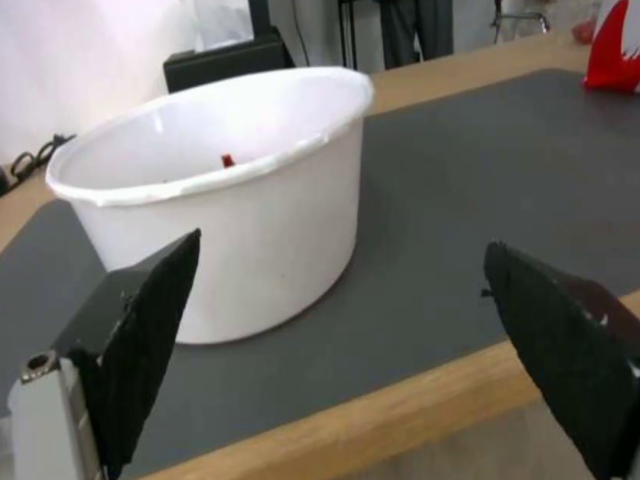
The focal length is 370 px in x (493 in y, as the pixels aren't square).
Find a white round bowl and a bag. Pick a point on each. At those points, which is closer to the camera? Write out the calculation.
White round bowl: pixel (286, 243), depth ~ 20.9 cm
Bag: pixel (635, 50), depth ~ 42.7 cm
Comparison: 20.9 < 42.7
Closer: white round bowl
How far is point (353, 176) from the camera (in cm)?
24.3
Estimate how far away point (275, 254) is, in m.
0.209
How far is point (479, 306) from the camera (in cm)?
22.4
